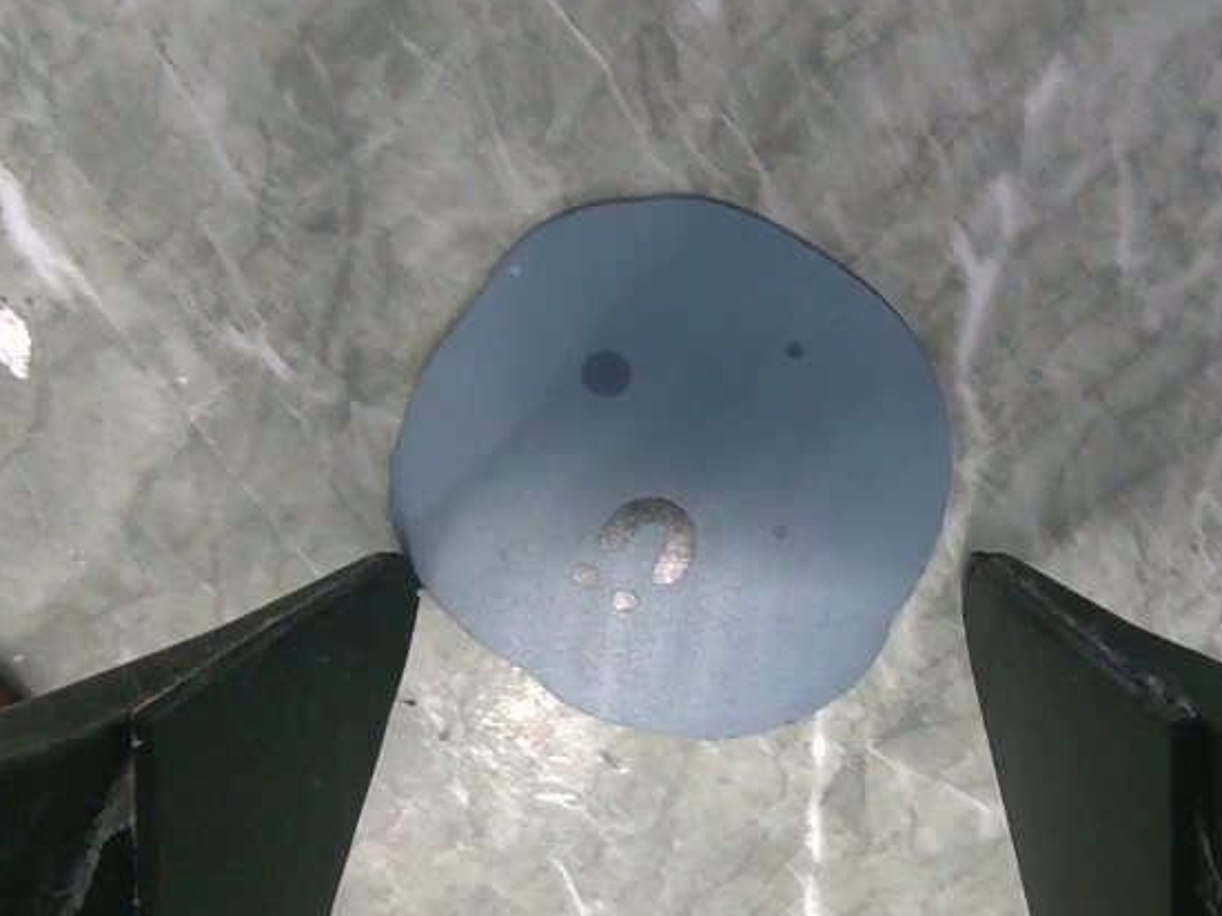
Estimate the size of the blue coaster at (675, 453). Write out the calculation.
True size ≈ 8.2 cm
Edge pixels: (464, 315), (892, 619)
Size in pixels = √((892 − 464)² + (619 − 315)²) = 525 px
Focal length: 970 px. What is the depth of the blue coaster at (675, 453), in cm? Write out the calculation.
Distance = focal length × true size / size in pixels = 970 × 8.2 / 525 = 15.2 cm
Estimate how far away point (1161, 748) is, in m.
0.081
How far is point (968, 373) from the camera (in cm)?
14.0
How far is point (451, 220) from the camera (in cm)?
13.0
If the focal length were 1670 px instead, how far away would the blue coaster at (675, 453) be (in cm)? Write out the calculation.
Distance = focal length × true size / size in pixels = 1670 × 8.2 / 525 = 26.1 cm
